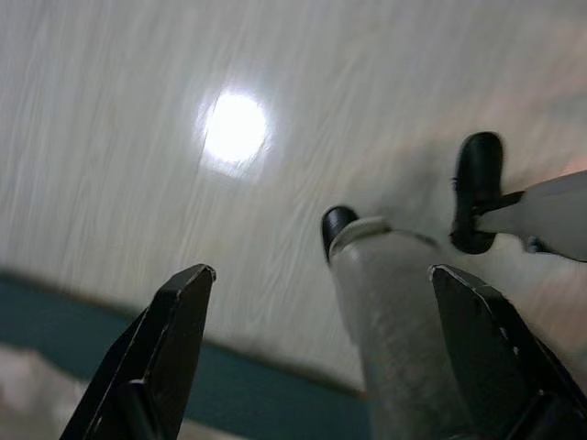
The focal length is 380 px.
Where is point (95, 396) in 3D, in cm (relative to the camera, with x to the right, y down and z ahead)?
(-3.5, 3.1, 6.5)

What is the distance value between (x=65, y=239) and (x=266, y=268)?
13.20 inches

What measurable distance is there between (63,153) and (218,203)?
0.260 m

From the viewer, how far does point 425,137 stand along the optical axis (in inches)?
22.43

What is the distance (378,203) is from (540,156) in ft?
0.835

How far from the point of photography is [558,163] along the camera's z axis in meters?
0.565

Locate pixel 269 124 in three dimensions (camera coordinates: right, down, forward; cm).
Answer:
(-4.3, -14.7, 57.7)

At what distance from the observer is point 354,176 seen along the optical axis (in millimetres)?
582

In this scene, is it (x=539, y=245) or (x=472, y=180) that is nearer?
(x=539, y=245)

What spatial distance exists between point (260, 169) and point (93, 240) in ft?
0.990

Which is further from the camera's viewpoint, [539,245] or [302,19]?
[302,19]

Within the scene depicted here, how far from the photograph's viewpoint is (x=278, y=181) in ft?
1.937

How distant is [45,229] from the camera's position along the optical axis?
614 millimetres

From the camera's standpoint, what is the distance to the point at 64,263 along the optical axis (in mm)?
619

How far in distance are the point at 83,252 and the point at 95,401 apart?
2.088 feet

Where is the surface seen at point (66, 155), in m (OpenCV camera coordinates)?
(-0.368, -0.103, 0.595)

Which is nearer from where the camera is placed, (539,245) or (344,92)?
(539,245)

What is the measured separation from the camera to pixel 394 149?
0.574 meters

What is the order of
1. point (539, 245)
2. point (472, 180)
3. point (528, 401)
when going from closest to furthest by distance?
point (528, 401)
point (539, 245)
point (472, 180)

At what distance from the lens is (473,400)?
84 millimetres

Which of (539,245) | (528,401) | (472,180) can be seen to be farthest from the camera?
(472,180)

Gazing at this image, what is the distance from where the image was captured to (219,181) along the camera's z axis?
1.953 ft

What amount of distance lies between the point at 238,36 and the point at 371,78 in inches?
8.17
